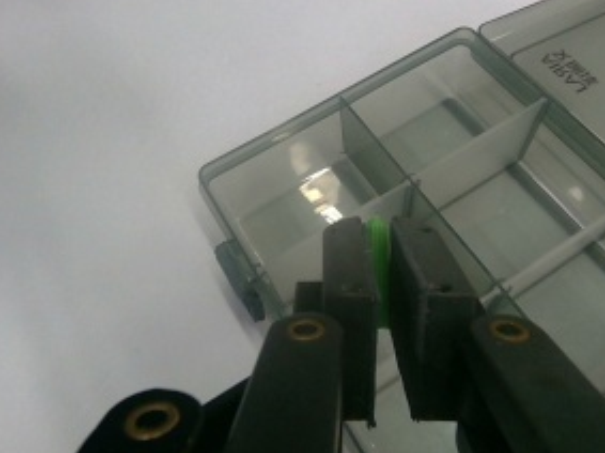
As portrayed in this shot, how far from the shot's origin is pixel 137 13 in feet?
0.924

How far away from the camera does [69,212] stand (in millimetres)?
227

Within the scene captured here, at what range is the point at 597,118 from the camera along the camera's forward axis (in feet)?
0.681

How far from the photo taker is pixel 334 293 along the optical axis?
7.9 centimetres

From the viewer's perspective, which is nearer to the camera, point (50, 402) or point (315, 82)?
point (50, 402)

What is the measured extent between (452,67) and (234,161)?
110mm

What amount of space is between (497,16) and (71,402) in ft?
0.901

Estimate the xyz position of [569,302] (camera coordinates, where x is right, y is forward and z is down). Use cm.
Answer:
(10.5, 17.5, 3.0)

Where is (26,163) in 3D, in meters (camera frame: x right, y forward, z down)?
(-0.139, 0.244, -0.032)

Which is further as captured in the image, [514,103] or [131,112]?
[131,112]

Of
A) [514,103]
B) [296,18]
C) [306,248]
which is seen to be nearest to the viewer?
[306,248]

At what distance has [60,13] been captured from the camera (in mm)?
291

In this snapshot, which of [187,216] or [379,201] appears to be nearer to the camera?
[379,201]

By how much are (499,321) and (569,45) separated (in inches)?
8.54

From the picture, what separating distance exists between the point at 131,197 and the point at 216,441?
0.183 m

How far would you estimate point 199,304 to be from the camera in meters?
0.198

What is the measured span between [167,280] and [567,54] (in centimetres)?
22.2

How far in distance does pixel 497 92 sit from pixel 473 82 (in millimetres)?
13

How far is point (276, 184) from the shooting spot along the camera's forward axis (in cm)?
21.1

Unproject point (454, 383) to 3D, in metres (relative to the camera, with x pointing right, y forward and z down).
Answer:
(0.025, 0.075, 0.026)

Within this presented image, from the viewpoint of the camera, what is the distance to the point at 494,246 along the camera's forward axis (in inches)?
7.48

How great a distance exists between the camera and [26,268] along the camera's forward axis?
0.218 m

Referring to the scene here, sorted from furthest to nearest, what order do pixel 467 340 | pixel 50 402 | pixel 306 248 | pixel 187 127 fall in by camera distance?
pixel 187 127 → pixel 50 402 → pixel 306 248 → pixel 467 340
